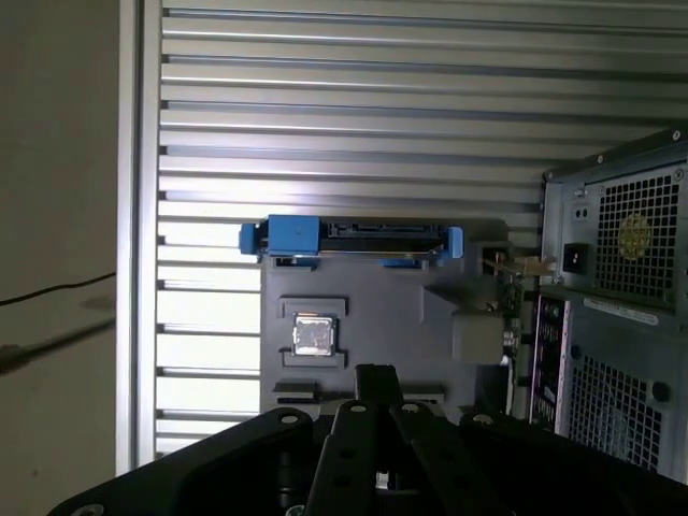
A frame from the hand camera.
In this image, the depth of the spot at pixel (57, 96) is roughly 1.138 metres.
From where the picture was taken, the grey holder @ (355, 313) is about 0.371 metres away.
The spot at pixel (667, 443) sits 0.223 metres from the camera.
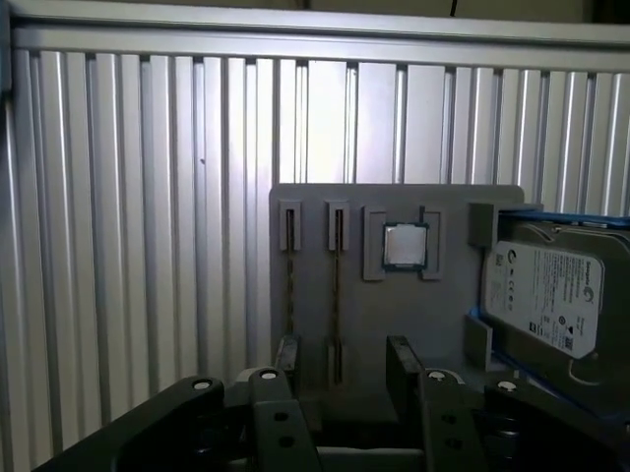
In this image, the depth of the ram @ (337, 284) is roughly 0.307 metres.
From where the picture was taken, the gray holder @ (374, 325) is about 0.315 metres away.
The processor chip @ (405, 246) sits 0.299 metres from the camera.
